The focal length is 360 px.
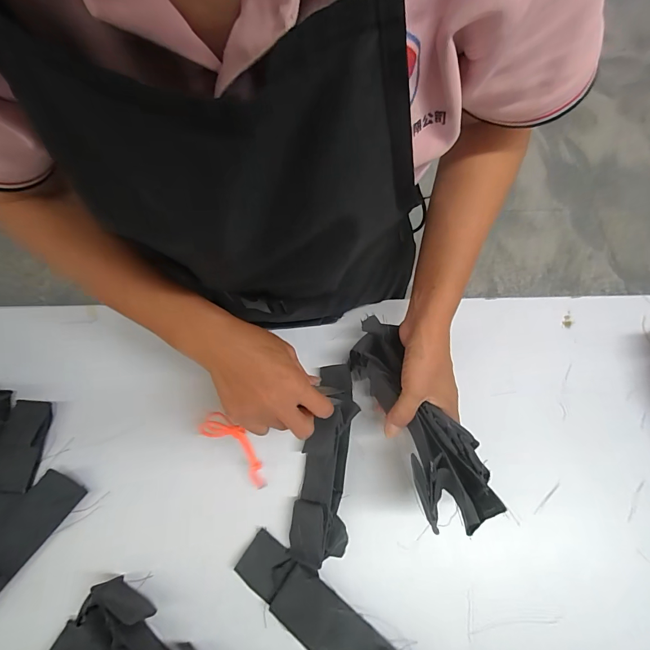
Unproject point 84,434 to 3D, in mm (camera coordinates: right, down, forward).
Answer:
(-287, 131, 427)

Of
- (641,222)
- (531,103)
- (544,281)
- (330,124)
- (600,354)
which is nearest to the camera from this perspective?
(330,124)

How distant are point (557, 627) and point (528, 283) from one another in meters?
1.363

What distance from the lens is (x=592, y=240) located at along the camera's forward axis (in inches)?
61.54

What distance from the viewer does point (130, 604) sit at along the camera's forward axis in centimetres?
33.2

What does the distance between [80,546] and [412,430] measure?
362 mm

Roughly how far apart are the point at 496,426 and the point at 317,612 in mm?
266

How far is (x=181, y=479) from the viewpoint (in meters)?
0.395

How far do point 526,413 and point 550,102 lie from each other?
319mm

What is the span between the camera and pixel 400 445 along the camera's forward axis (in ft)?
1.334

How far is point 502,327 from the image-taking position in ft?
1.516

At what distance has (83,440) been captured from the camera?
42.4cm

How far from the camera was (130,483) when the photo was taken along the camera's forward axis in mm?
400

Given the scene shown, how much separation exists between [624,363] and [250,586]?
0.499m

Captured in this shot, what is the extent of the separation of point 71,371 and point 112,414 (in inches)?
3.32

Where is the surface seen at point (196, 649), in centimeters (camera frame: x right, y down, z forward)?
(-11.9, 30.2, 33.3)

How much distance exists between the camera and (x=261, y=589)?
344 mm

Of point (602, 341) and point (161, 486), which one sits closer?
point (161, 486)

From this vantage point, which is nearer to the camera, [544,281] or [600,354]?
[600,354]

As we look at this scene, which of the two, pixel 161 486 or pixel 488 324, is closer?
pixel 161 486

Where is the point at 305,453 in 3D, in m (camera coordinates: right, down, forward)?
(-0.021, 0.140, 0.392)

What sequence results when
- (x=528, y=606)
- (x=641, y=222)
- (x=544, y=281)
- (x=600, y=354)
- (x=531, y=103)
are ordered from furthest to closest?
(x=641, y=222) → (x=544, y=281) → (x=600, y=354) → (x=528, y=606) → (x=531, y=103)

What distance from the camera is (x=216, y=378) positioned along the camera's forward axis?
298 mm
